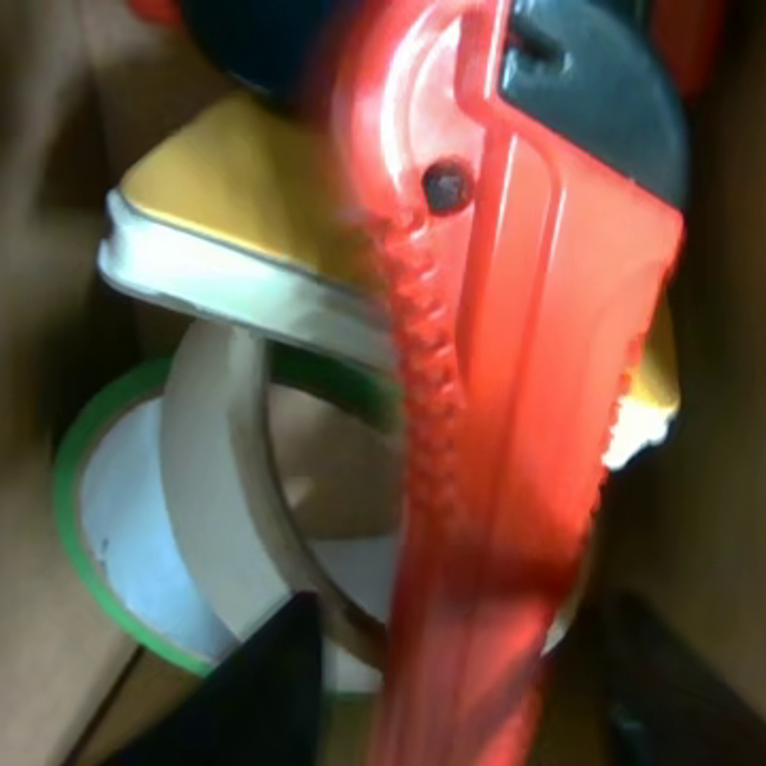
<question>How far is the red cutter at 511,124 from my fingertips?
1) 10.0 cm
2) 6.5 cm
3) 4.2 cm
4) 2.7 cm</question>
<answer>2</answer>
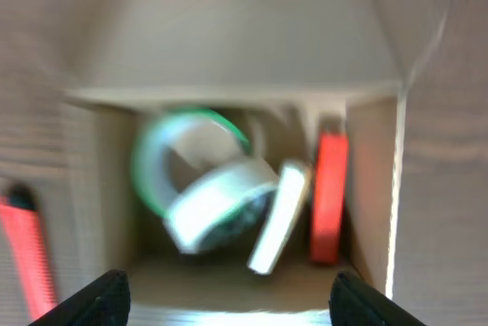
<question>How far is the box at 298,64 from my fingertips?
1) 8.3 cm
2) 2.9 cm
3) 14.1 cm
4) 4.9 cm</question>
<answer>3</answer>
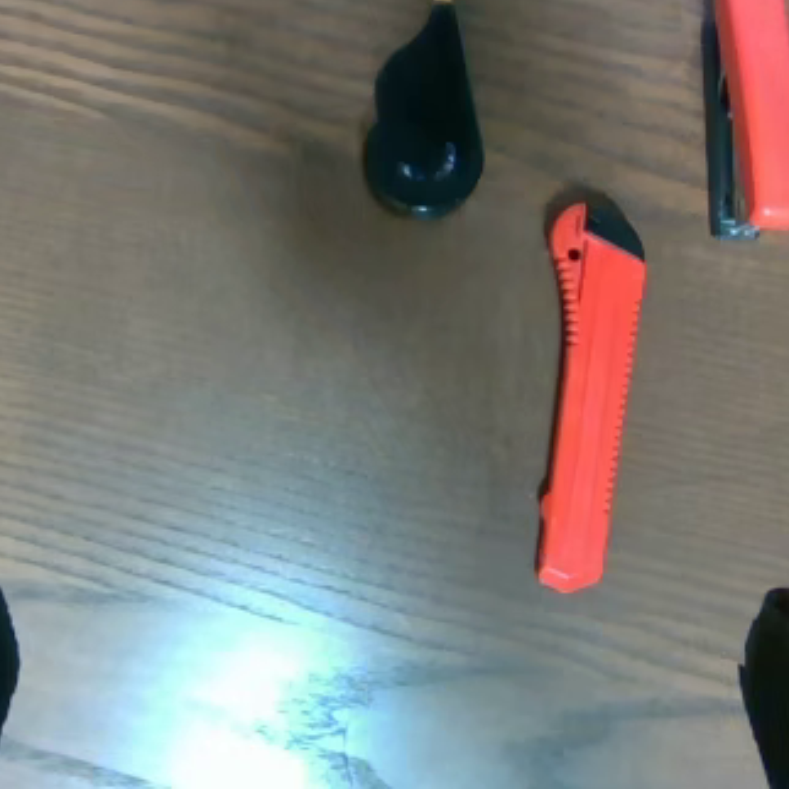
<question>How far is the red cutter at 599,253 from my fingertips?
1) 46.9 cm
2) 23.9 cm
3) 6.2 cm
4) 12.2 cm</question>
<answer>2</answer>
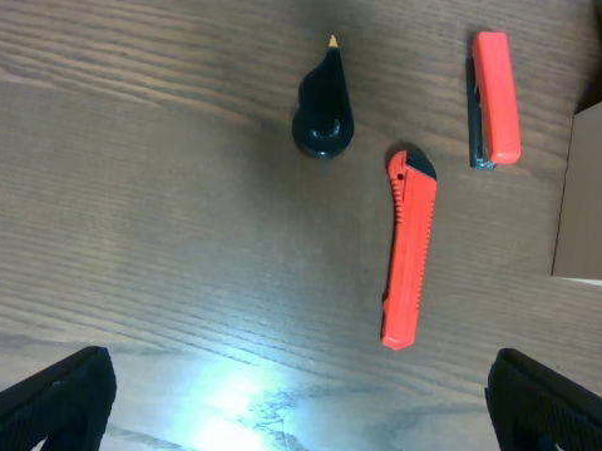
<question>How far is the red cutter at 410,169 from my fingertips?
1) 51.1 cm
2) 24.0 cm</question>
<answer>2</answer>
